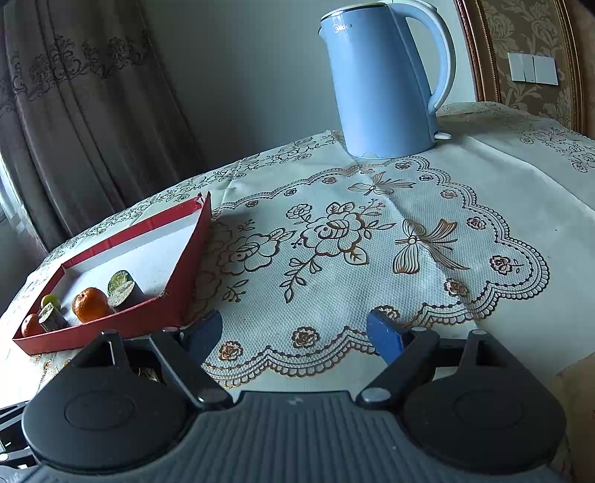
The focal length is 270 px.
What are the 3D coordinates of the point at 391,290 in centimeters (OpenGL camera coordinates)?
(6.4, -2.9, -17.7)

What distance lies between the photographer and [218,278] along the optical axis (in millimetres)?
246

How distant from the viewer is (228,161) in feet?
4.020

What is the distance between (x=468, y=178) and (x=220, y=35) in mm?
1094

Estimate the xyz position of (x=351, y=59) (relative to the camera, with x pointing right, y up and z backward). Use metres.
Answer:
(0.076, 0.254, -0.308)

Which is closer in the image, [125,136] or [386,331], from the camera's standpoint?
[386,331]

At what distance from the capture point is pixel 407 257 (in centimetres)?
19.6

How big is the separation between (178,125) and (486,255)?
4.402ft

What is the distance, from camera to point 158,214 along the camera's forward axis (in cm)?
35.0

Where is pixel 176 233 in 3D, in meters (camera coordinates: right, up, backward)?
(-0.160, 0.019, -0.351)

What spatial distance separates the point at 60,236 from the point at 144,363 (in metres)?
0.941

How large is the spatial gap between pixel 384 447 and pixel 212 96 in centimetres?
127.4

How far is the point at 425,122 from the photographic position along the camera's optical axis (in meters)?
0.331

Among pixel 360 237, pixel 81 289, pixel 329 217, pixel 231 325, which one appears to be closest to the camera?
pixel 231 325

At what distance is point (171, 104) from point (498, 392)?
4.657ft

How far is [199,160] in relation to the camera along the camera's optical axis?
50.18 inches

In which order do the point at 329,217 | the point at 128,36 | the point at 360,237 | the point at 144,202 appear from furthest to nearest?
the point at 128,36 → the point at 144,202 → the point at 329,217 → the point at 360,237

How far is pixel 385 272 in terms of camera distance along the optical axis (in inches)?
7.64

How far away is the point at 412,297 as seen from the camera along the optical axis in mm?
166

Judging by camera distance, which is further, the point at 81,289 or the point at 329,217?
the point at 81,289

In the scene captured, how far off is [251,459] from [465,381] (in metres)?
0.053

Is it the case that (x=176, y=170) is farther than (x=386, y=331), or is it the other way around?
(x=176, y=170)

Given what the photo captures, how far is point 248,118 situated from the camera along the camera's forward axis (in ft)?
3.460
